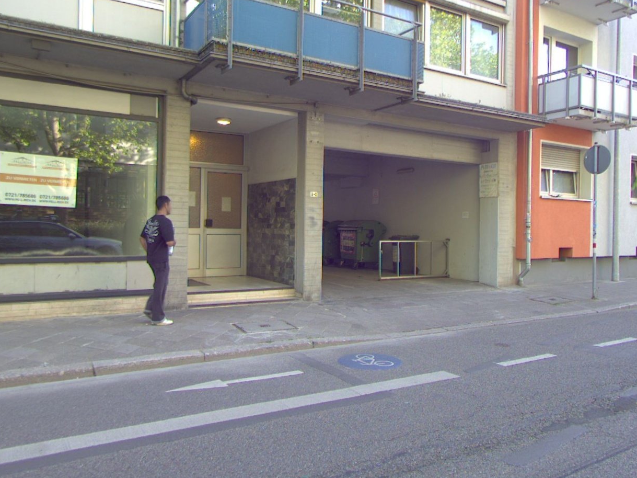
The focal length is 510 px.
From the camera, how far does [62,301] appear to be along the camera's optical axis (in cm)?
741

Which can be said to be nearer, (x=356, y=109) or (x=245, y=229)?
(x=356, y=109)

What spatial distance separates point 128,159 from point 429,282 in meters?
6.83

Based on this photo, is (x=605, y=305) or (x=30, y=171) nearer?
(x=30, y=171)

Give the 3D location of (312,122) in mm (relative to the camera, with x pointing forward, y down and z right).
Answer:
(9442, -2065, -111)

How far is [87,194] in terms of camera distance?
1519cm

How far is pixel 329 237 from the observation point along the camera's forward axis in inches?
654

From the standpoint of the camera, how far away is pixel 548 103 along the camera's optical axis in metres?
12.2

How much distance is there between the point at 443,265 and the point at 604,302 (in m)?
4.01

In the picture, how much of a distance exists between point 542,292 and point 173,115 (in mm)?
8251

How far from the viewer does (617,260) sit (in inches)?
593

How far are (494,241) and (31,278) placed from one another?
9.65 m

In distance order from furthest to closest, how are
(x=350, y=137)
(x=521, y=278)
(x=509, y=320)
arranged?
(x=521, y=278)
(x=350, y=137)
(x=509, y=320)

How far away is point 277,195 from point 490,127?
550cm

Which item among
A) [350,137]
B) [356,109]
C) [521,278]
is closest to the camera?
[356,109]

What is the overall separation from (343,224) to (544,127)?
6.07m

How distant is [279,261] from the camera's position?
9.91 metres

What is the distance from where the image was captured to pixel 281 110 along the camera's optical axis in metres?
9.40

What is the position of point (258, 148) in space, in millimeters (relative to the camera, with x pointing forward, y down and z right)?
(10888, -1857, -1289)

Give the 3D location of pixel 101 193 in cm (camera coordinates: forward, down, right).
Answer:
(1255, -108, -537)

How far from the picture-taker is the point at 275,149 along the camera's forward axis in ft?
33.3

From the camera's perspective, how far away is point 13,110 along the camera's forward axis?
7.46m

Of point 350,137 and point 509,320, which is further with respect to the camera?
point 350,137
